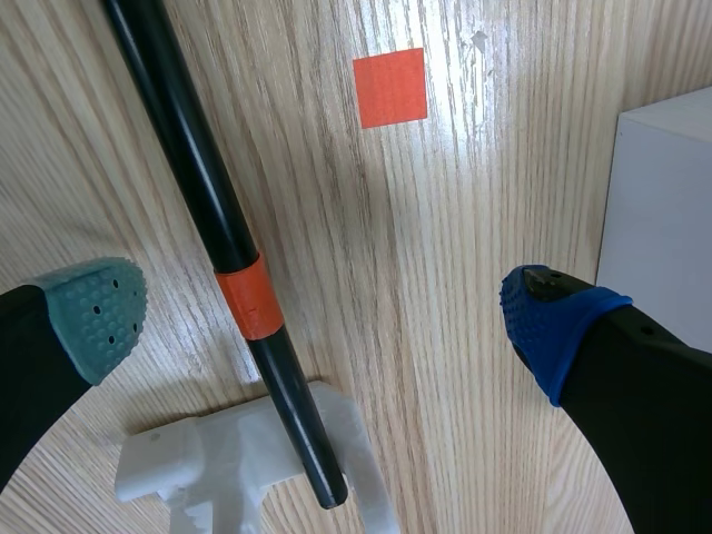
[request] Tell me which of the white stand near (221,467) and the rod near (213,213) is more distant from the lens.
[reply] the white stand
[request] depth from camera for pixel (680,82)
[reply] 5.8 inches
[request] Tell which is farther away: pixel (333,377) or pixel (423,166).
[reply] pixel (333,377)
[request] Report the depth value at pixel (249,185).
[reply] 5.0 inches
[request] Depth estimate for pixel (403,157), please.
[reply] 5.3 inches
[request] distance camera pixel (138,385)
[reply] 6.1 inches
